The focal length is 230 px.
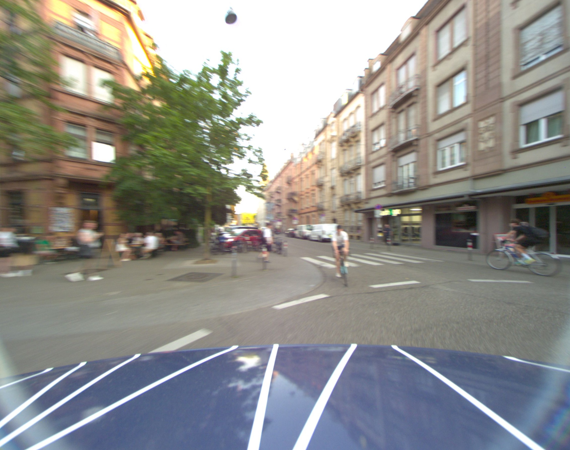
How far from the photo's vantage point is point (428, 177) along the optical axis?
1596 centimetres

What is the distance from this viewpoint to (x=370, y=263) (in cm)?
1097

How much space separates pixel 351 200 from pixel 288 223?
1164 inches

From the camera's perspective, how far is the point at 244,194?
9281 mm

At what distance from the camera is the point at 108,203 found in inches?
559

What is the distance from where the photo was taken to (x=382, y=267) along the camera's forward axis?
9.82 m

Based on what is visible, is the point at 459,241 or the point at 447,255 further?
the point at 459,241

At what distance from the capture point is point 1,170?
505 inches

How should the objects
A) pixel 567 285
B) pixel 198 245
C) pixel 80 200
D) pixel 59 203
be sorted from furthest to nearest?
1. pixel 198 245
2. pixel 80 200
3. pixel 59 203
4. pixel 567 285

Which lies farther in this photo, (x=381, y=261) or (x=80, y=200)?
(x=80, y=200)

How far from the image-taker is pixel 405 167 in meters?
18.4

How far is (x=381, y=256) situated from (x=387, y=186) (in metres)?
8.73

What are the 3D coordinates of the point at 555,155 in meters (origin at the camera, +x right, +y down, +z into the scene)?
(11.16, -2.84, 10.00)

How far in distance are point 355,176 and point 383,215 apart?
23.6ft

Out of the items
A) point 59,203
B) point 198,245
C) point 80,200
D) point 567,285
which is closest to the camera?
point 567,285

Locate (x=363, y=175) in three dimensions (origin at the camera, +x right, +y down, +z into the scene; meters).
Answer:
(7.95, -4.95, 23.75)

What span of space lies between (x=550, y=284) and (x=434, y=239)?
884cm

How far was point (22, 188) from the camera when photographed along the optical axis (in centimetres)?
1244

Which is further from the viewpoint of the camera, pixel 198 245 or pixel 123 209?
pixel 198 245

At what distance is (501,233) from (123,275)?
16.8 m

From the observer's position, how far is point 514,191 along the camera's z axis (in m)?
10.2

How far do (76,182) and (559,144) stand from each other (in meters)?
23.0

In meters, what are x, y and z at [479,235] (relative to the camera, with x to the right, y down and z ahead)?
(10.41, 0.58, 12.76)
